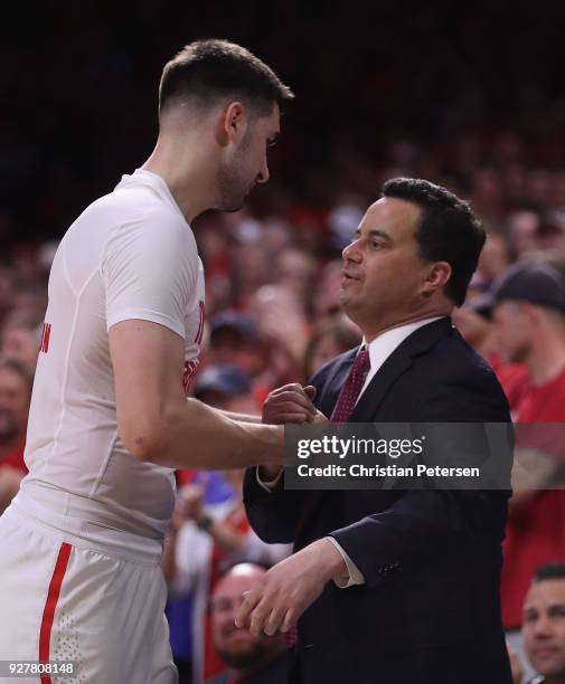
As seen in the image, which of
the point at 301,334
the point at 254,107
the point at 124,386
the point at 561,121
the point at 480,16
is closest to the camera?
the point at 124,386

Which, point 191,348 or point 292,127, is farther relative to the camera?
point 292,127

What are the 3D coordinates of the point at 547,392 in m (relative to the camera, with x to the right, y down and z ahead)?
(0.87, 0.17, 8.02)

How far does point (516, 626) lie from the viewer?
7.64m

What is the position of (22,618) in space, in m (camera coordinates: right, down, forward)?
(-0.50, 0.53, 4.65)

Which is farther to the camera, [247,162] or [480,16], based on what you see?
[480,16]

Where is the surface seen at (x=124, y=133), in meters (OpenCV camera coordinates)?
(-1.61, -2.13, 24.81)

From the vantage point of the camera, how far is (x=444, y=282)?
5.41m

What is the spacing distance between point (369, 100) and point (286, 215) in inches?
147

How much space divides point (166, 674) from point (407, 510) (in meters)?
0.66

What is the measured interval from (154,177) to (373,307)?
0.68m

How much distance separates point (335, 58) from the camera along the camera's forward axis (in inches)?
981

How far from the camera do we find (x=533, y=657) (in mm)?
7004

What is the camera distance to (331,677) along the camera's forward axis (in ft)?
16.3

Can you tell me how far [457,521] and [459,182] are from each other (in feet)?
46.1

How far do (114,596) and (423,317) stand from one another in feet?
3.48

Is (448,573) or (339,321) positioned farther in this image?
(339,321)

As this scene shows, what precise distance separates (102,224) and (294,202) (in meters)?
17.8

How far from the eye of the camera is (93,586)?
471 centimetres

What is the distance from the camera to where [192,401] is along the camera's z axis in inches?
175

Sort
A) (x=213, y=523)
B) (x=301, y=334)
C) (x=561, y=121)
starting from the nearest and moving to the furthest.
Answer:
(x=213, y=523) < (x=301, y=334) < (x=561, y=121)

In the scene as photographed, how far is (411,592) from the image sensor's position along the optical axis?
15.9ft

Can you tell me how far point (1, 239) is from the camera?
71.7ft
